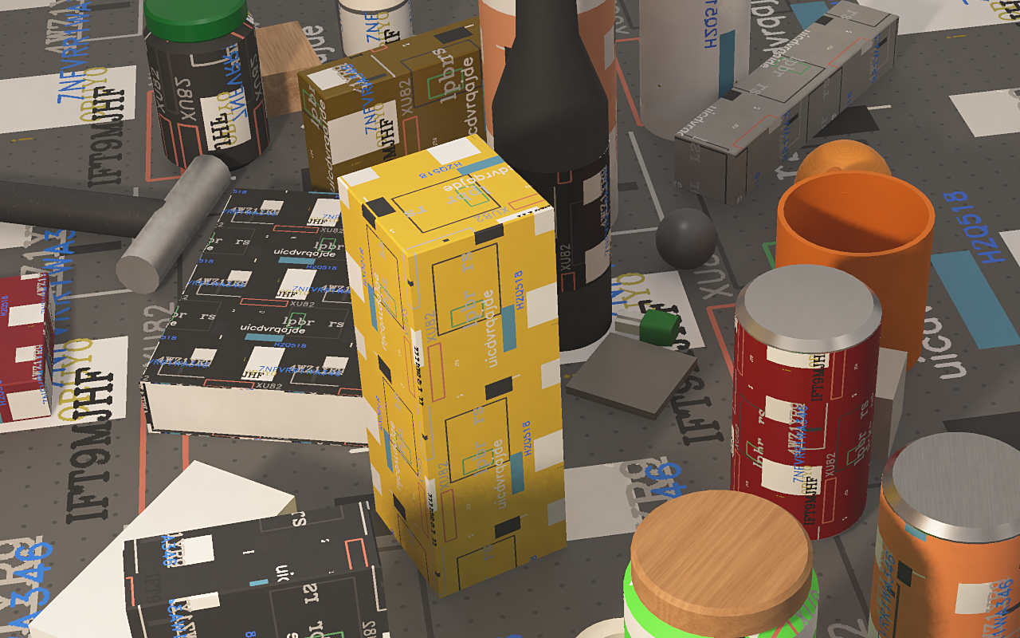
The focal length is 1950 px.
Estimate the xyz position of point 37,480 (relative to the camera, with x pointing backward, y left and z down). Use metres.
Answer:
(-0.996, 0.241, 0.082)

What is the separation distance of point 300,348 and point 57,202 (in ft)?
0.763

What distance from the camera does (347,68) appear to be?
113.9 cm

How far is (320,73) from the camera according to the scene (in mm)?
1136

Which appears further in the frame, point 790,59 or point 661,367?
point 790,59

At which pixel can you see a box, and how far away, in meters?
[784, 103], 1.188 meters

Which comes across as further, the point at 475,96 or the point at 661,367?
the point at 475,96

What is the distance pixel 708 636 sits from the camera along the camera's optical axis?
27.54 inches

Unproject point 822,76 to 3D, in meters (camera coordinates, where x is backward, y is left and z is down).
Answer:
(-1.212, -0.194, -0.151)

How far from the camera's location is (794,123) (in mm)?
1195

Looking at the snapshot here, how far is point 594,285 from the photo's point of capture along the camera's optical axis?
104.5 centimetres

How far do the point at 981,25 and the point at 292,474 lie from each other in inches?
24.30

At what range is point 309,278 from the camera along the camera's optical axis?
1068 millimetres

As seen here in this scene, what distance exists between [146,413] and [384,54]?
272mm

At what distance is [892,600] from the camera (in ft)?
2.629

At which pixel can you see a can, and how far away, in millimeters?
(806, 394), 874 millimeters

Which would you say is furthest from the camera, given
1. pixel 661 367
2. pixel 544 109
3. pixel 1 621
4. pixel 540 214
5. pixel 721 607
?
pixel 661 367

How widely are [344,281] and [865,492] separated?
0.308m

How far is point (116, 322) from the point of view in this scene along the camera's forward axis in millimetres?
1102
